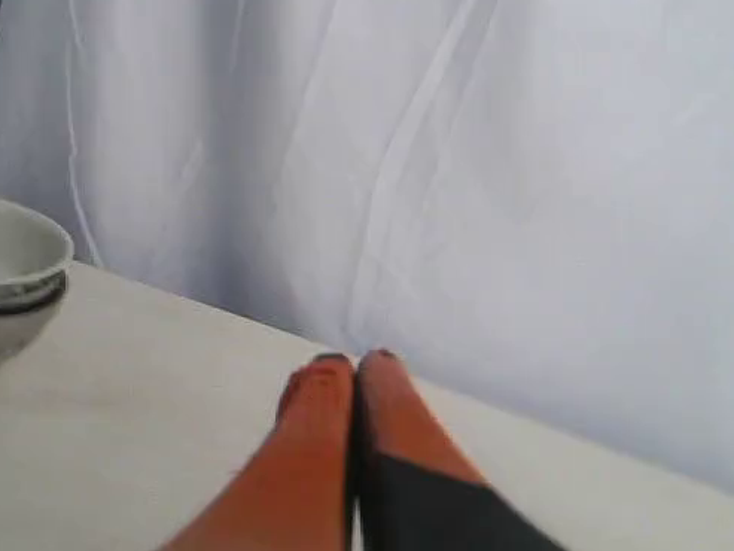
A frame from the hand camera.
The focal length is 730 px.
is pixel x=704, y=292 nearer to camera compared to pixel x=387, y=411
Nope.
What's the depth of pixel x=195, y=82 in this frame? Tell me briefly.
The estimated depth of pixel x=195, y=82 from the camera is 27.0 inches.
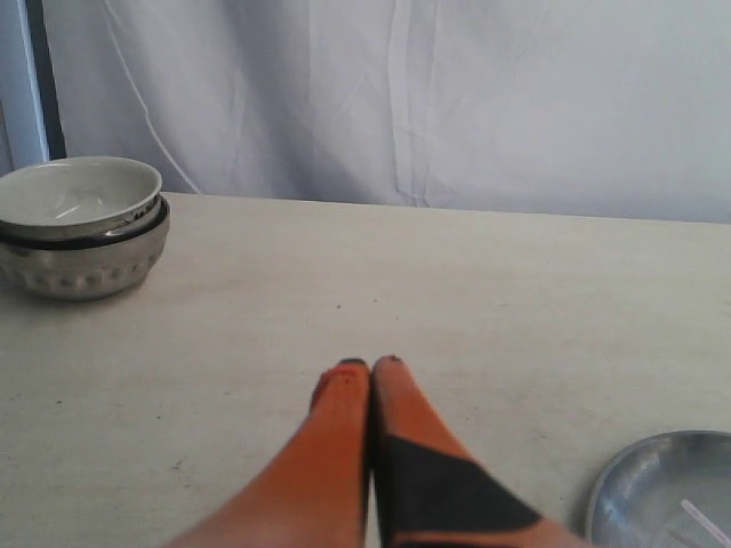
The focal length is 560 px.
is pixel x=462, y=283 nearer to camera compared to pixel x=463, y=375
Nope.
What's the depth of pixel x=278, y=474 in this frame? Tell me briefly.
The estimated depth of pixel x=278, y=474 from the camera is 2.9 inches.
